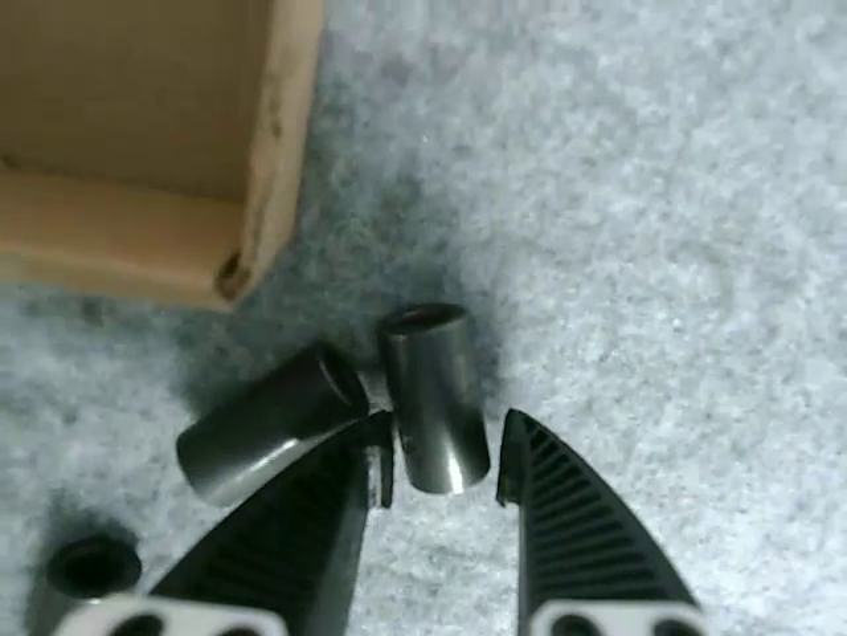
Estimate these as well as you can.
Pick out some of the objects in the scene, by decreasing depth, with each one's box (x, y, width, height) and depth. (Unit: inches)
1. dark metal cylinder: [32, 537, 110, 99]; 4.8 in
2. dark metal cylinder: [176, 343, 193, 163]; 4.4 in
3. brown cardboard box: [0, 0, 322, 309]; 4.2 in
4. dark metal cylinder: [379, 303, 112, 191]; 4.1 in

